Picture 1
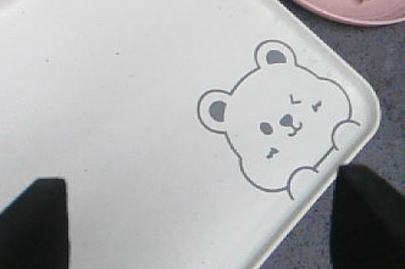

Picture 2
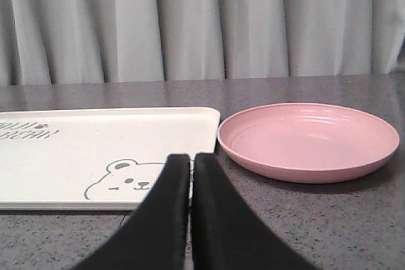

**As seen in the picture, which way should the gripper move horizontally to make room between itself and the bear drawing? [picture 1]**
left

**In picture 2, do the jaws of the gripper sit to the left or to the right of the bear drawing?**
right

